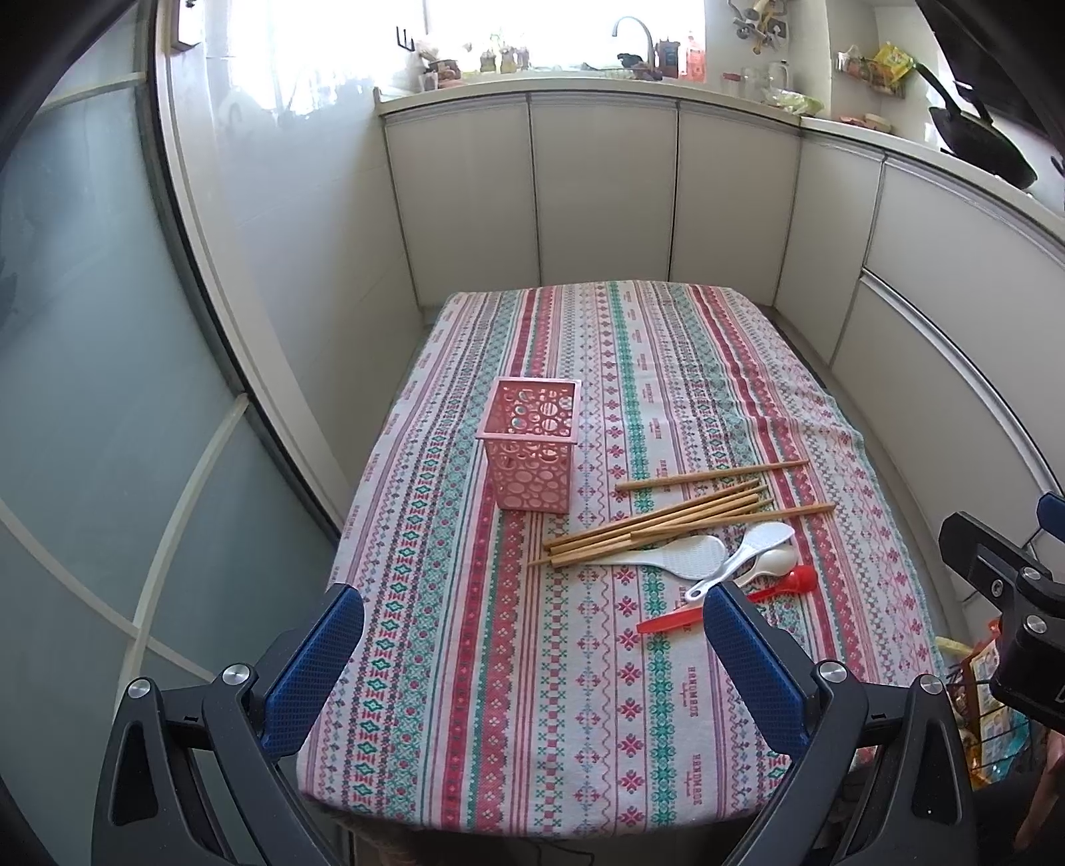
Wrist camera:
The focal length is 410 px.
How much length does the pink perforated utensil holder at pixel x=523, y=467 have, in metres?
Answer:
0.119 m
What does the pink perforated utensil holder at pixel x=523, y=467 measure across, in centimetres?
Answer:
6.9 cm
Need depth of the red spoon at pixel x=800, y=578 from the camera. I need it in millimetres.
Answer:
306 mm
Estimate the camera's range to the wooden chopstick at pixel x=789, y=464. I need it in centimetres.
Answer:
40.4 cm
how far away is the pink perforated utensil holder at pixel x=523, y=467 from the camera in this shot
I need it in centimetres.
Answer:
33.8 cm
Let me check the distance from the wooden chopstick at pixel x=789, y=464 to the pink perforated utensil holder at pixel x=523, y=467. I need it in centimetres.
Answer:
30.6 cm
